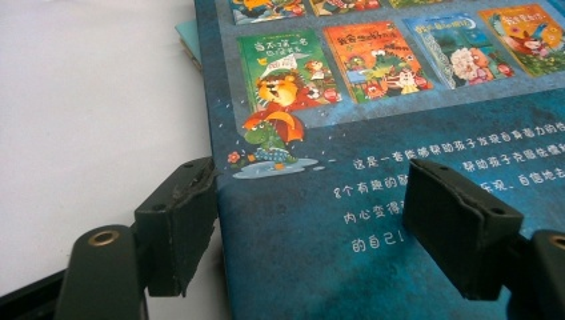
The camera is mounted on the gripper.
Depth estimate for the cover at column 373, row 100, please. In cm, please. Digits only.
14.3
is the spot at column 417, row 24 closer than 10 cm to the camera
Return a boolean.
false
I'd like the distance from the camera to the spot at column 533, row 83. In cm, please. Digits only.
15.8
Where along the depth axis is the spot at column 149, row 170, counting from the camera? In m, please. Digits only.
0.158
